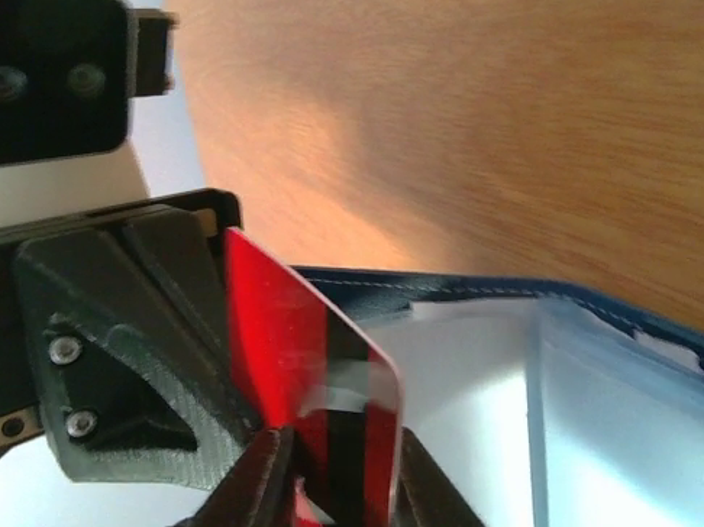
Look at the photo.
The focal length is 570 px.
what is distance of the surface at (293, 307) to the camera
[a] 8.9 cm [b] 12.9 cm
a
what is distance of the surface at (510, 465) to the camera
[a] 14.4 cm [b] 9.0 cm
a
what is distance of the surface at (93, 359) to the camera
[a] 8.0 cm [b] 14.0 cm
b
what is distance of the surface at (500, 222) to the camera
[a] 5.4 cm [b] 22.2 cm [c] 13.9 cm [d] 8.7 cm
c
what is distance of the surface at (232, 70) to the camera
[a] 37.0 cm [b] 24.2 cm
a
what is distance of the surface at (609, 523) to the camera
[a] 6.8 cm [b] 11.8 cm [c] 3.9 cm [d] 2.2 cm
b
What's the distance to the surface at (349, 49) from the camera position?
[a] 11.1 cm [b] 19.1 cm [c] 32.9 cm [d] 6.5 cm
b
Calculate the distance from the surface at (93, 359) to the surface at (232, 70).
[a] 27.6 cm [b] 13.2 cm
a
